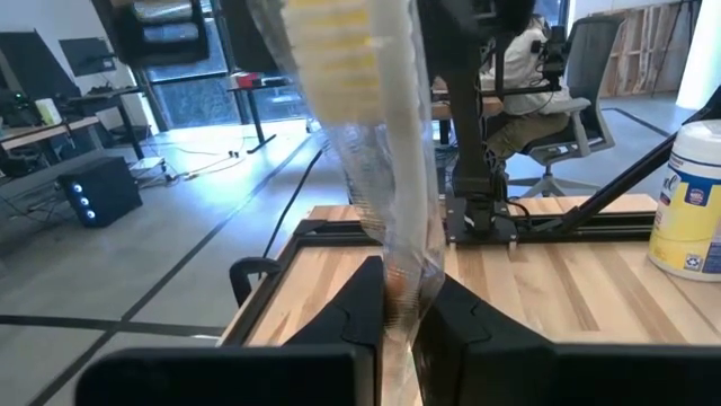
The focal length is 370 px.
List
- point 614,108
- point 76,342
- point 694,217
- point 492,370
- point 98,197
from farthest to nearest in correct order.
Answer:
point 614,108, point 98,197, point 76,342, point 694,217, point 492,370

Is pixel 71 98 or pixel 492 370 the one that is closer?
pixel 492 370

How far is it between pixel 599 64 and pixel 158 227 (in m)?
3.454

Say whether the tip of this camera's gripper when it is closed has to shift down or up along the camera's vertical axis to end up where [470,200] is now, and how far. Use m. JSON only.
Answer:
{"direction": "up", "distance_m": 0.031}

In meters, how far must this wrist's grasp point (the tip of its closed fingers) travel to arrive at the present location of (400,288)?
0.025

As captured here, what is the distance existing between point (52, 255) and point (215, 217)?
49.62 inches

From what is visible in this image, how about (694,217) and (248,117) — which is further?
(248,117)

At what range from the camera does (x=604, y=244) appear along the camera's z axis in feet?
2.099

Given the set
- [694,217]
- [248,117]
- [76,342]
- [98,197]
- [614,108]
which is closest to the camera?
[694,217]

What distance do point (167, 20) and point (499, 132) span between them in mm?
2156

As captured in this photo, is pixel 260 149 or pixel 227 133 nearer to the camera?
pixel 260 149

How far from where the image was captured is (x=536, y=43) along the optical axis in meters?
1.773

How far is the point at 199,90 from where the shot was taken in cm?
513.3

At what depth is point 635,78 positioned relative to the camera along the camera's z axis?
4225 millimetres

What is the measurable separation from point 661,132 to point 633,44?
54.70 inches

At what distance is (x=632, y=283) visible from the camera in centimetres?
54.3

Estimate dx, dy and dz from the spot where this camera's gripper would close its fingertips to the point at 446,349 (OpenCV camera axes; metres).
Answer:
(0.005, 0.007, -0.044)

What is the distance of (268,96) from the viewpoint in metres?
5.022

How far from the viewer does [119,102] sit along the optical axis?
4.046 meters

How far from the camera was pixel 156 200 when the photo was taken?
3642 mm

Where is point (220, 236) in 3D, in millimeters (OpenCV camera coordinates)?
(-1089, 227, 2778)

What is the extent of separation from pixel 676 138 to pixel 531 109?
1.504 meters

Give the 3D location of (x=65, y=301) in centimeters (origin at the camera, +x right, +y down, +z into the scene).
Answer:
(-184.6, 59.1, 224.1)

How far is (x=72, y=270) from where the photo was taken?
2.583m

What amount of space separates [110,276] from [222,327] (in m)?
1.153

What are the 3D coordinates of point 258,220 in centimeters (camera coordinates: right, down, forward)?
(-83.9, 11.2, 293.5)

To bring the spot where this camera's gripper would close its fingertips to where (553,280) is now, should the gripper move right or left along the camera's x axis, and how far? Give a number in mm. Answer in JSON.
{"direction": "right", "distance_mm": 292}
